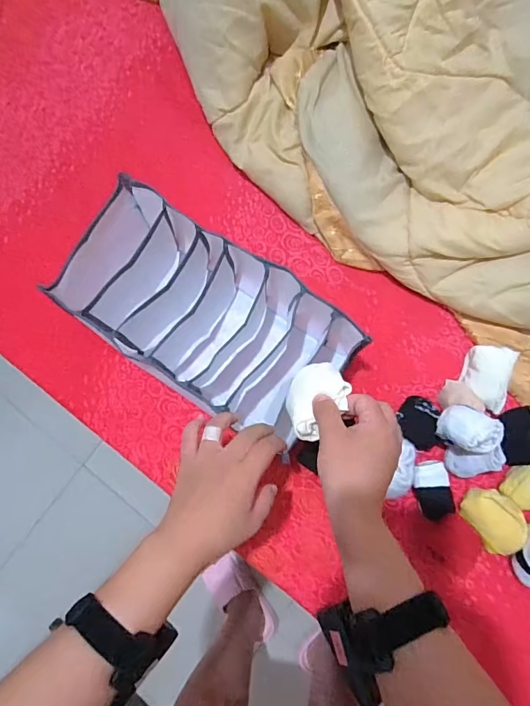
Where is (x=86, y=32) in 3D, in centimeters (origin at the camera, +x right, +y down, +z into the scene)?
(-29.1, -52.3, 67.9)

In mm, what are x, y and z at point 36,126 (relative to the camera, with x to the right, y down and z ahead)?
(-363, -360, 660)

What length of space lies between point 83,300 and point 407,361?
434mm

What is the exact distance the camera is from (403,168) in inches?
22.32

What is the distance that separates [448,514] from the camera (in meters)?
0.511

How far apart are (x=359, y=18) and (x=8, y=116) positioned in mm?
546

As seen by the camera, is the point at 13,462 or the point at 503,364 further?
the point at 13,462

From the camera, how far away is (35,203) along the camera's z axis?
0.637m

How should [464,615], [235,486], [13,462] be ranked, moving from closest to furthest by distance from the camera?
[235,486]
[464,615]
[13,462]

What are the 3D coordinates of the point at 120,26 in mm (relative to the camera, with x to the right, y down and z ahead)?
(-237, -533, 681)

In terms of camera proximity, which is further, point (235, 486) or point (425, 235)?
point (425, 235)

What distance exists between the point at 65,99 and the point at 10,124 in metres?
0.096

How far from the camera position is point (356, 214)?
55.3cm

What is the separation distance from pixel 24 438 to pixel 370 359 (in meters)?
1.187

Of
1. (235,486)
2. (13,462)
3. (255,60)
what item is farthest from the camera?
(13,462)

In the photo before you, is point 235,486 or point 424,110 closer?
point 235,486

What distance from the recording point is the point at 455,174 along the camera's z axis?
54.7 cm

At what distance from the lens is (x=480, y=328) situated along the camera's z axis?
585 millimetres

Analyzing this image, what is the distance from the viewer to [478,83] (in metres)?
0.540

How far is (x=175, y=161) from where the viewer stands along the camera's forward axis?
0.650m

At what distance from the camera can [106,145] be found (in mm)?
657

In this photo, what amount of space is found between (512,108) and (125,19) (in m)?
0.610

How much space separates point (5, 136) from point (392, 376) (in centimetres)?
70.0
